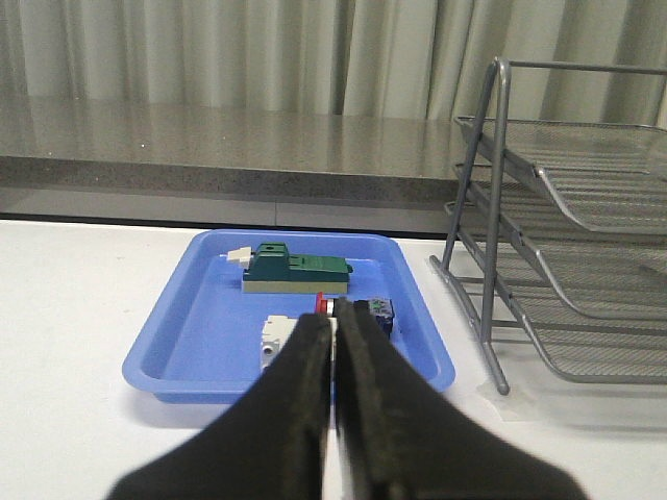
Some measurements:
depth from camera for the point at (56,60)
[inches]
49.2

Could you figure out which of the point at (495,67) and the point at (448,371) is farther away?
point at (495,67)

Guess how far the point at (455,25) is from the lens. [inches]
47.4

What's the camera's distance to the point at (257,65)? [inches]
50.3

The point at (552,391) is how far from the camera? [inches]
17.5

